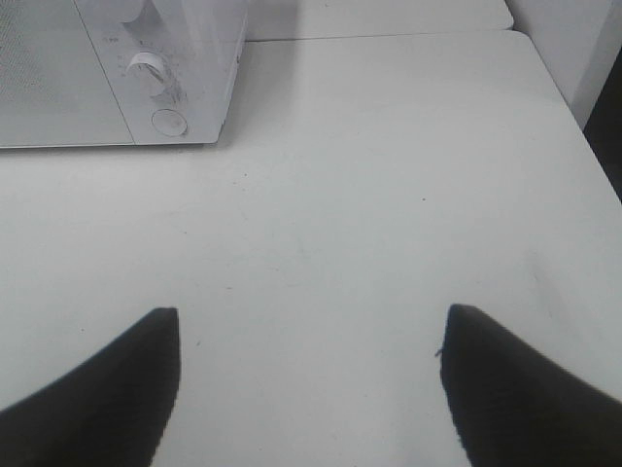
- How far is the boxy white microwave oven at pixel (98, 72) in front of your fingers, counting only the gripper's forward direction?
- about 15.5 inches
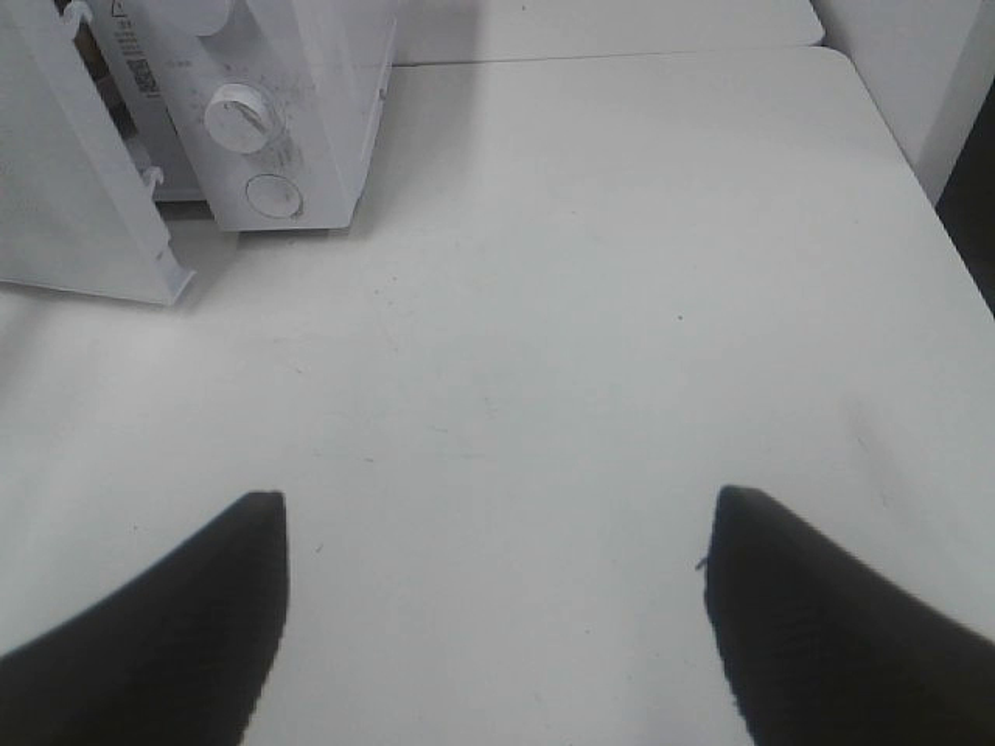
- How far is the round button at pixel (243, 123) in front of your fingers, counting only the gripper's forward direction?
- about 14.6 inches
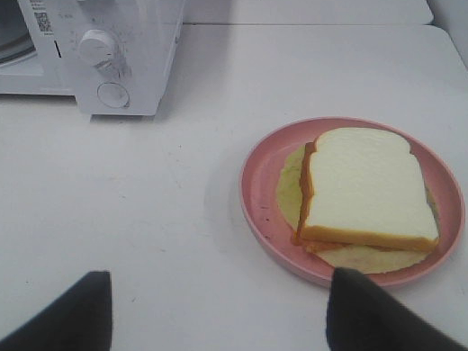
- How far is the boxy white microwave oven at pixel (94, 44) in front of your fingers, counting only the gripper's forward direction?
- about 14.5 inches
